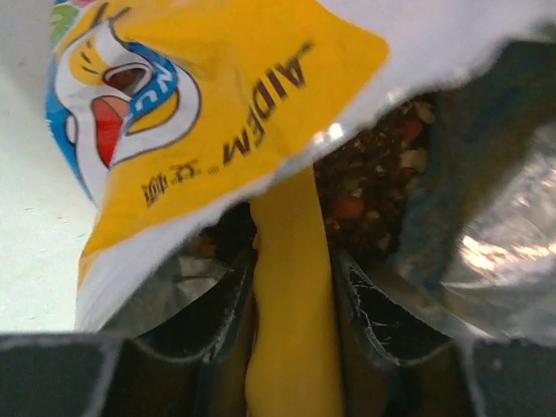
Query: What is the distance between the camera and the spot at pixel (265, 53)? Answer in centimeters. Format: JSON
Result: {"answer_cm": 10.2}
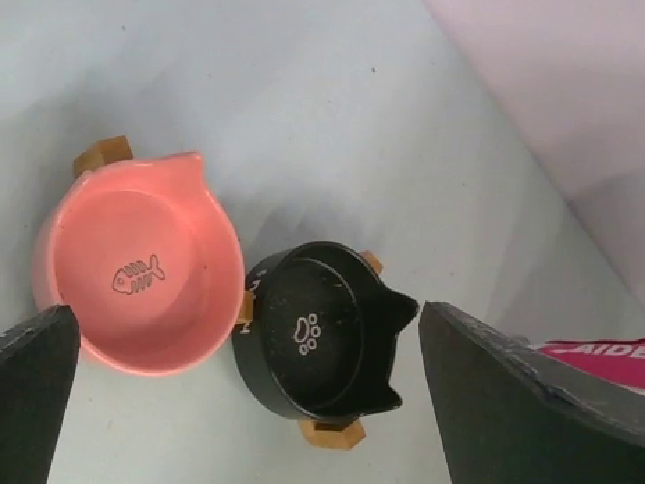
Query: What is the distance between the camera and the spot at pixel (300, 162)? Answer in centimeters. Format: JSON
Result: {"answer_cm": 51.2}
